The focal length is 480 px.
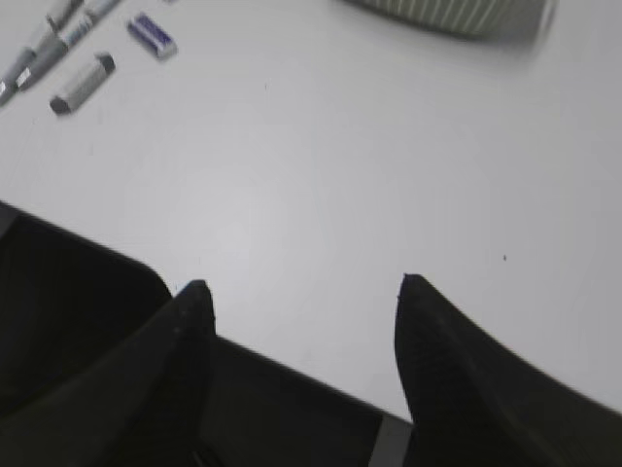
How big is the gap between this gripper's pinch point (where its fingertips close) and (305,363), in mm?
208

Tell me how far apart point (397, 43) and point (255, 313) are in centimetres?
28.0

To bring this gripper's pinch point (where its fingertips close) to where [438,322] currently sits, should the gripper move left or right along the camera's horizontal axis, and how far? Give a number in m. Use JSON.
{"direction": "right", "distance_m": 0.026}

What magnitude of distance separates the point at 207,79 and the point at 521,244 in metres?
0.290

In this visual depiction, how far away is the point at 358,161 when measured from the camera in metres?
0.386

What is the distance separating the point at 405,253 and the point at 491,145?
12.6 centimetres

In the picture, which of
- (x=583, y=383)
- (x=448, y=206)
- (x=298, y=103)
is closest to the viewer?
(x=583, y=383)

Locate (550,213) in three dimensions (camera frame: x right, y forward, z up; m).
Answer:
(0.184, 0.373, 0.002)

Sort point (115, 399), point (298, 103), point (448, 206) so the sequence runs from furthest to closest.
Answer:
point (298, 103) → point (448, 206) → point (115, 399)

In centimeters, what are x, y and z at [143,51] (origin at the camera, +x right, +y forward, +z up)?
(-15.1, 42.4, 14.5)

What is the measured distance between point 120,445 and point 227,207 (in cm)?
30.6

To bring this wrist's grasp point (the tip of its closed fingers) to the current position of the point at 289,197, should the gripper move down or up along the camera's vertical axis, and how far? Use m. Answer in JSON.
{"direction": "up", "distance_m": 0.039}

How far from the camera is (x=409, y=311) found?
108 mm

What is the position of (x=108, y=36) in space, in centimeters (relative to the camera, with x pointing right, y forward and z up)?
(-18.4, 42.9, 16.0)

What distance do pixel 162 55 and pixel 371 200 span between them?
8.78 inches

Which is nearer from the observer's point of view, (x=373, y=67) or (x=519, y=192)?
(x=519, y=192)

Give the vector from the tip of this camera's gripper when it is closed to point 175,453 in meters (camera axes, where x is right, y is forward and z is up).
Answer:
(-0.024, -0.032, -0.018)

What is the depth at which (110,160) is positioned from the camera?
0.376 m

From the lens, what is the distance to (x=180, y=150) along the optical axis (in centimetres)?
38.3

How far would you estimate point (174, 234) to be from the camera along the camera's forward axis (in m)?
0.351

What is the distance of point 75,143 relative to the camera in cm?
38.1

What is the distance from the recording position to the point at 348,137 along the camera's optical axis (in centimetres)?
39.6

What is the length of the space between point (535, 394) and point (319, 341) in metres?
0.259

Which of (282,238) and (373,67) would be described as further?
(373,67)

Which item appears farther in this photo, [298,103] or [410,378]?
[298,103]

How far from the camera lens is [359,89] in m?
0.418

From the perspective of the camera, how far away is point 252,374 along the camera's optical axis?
0.341m
